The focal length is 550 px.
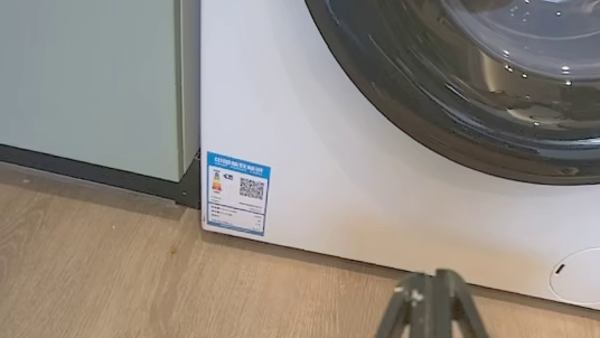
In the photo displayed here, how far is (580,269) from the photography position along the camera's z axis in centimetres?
62.1

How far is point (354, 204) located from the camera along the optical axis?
626mm

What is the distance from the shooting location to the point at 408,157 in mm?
567

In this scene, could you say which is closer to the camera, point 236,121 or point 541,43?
point 541,43

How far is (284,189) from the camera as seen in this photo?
2.082ft

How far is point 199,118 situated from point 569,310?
53.2 cm

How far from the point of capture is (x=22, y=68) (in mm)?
617

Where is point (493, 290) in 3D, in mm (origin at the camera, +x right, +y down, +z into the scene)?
(259, 166, 707)

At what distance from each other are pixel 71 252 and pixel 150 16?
0.30 metres

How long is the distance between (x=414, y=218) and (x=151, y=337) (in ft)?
1.00

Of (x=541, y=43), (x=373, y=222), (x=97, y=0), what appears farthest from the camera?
(x=373, y=222)

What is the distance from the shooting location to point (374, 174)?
0.59 metres

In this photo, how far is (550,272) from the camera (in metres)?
0.63

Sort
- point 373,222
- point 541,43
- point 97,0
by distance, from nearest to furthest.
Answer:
point 541,43 → point 97,0 → point 373,222

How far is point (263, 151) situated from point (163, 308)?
0.21 m

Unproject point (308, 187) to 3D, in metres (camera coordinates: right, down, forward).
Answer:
(0.010, 0.021, 0.625)

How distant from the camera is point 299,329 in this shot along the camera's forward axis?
0.64m

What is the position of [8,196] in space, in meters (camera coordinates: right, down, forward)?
(-0.341, 0.036, 0.758)

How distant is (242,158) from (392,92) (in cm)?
19.3

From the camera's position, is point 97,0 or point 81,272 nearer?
point 97,0

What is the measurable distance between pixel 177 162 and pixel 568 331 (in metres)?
0.53

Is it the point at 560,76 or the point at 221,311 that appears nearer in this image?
the point at 560,76

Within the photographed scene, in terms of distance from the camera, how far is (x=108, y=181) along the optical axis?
71.1cm
